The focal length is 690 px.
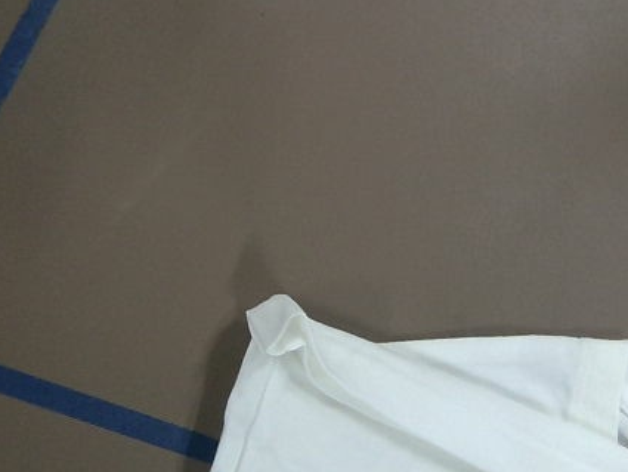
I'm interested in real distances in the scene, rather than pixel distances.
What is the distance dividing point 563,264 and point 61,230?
231 mm

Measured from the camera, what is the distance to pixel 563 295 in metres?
0.332

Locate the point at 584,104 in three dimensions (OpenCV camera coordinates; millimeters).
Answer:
(140, -68, 347)

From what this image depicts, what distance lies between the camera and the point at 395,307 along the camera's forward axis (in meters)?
0.312

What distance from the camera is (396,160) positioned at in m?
0.320

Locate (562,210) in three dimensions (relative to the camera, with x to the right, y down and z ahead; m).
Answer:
(0.124, -0.012, 0.336)

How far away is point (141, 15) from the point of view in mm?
303

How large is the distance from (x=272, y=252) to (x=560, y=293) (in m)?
0.143

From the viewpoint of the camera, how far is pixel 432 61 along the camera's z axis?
0.331m

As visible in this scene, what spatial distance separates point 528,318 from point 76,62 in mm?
235

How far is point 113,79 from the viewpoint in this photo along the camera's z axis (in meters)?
0.297

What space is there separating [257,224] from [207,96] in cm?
6.1

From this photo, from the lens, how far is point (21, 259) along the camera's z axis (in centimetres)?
28.0

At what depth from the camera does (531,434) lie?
0.318 metres

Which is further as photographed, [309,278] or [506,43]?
[506,43]

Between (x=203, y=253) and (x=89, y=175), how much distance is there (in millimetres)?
57

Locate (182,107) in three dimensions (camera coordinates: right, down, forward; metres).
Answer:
(-0.057, -0.056, 0.301)

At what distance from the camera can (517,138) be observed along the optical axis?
0.336m

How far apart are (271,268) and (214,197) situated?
3.9 cm
